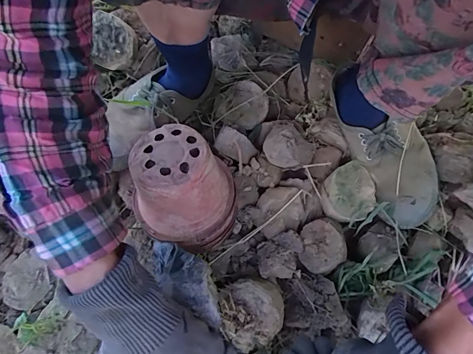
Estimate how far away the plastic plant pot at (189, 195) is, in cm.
32.8
